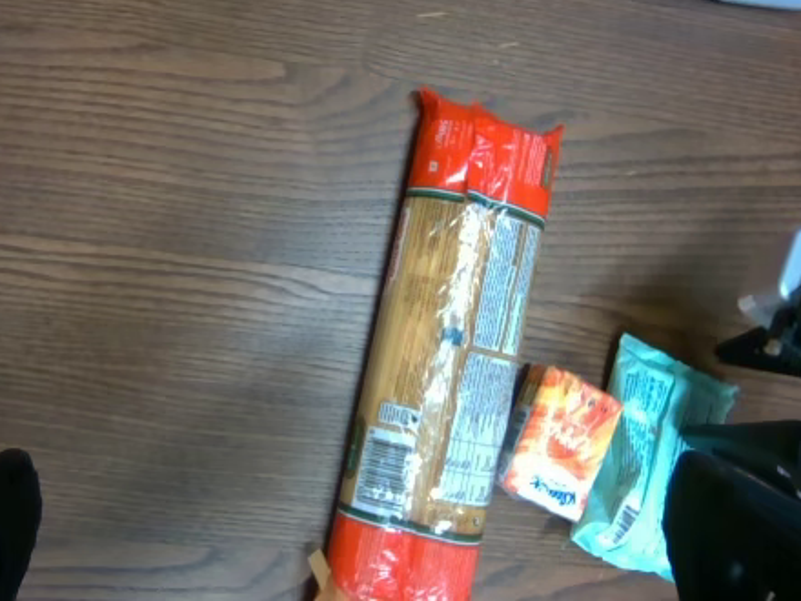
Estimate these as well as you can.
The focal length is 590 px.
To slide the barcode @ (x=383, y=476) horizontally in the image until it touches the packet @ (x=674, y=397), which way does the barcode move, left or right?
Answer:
Right
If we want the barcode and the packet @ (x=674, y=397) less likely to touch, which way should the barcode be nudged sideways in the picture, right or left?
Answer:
Left
